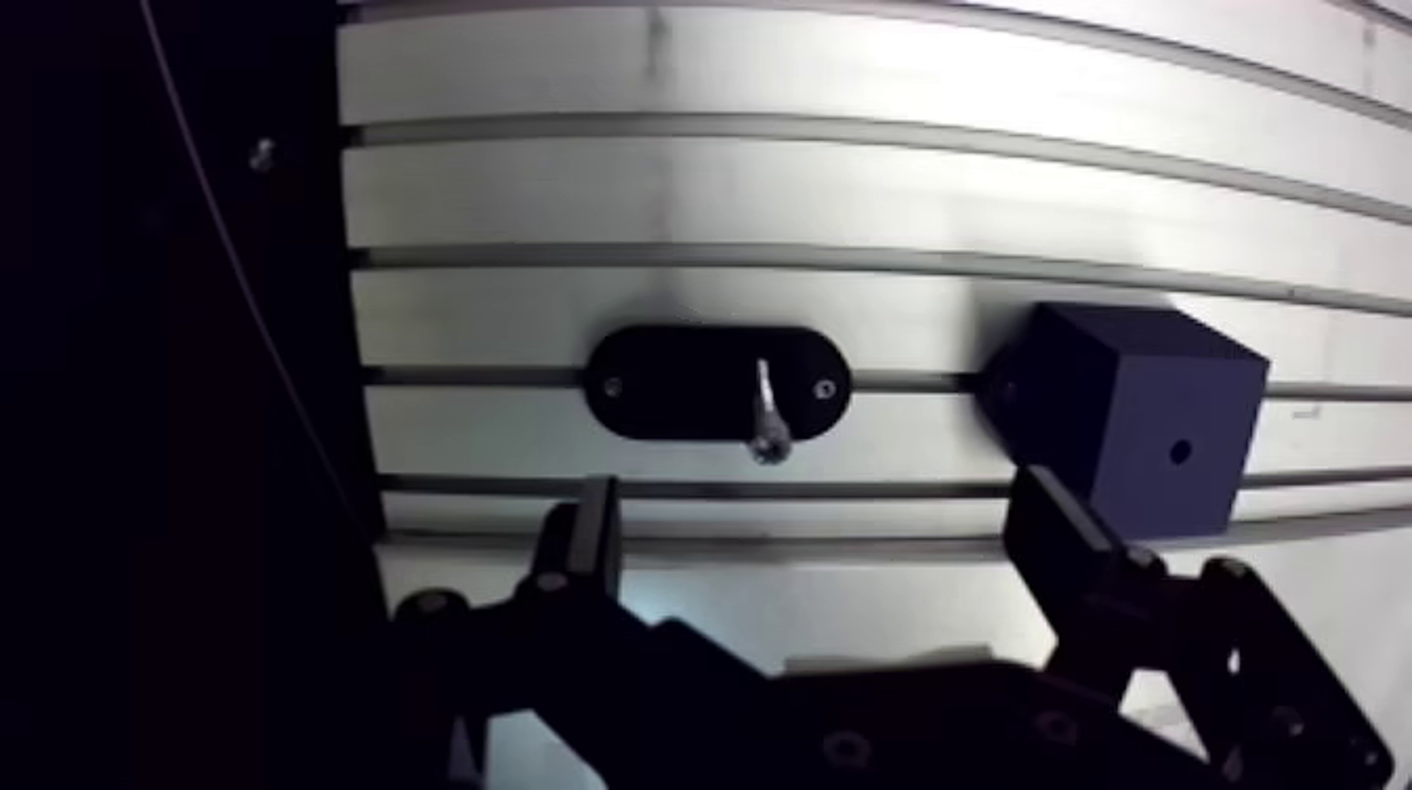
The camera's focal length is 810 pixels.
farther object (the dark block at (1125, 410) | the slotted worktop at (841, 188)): slotted worktop
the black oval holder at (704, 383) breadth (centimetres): 4
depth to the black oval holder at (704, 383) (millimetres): 305
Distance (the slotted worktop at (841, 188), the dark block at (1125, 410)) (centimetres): 13
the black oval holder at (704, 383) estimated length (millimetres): 105
